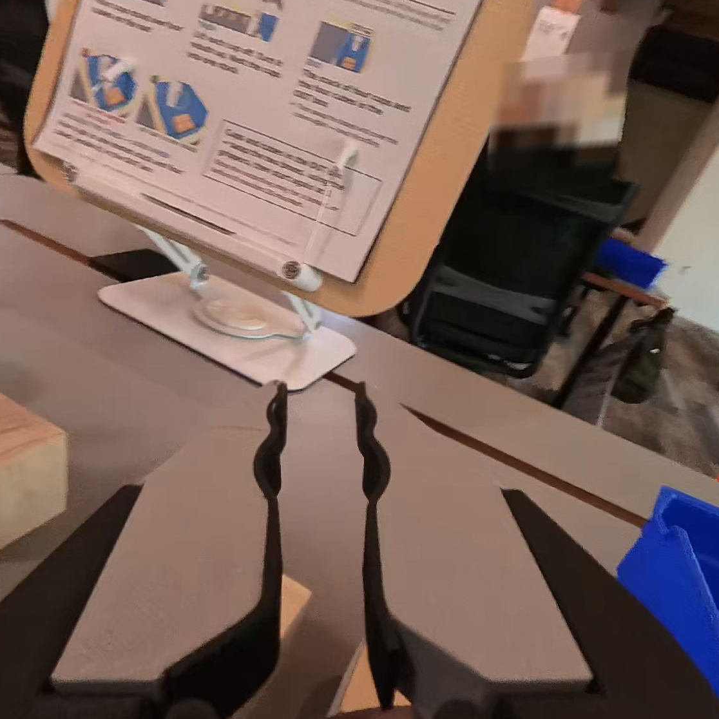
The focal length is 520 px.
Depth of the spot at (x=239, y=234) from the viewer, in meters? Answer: 0.379m
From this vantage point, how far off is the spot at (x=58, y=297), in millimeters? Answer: 464mm
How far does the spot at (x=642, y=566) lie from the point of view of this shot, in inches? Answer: 9.9in
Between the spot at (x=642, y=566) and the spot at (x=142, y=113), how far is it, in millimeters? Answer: 439mm
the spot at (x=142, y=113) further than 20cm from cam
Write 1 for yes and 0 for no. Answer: 1
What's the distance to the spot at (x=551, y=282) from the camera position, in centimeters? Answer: 172.5cm
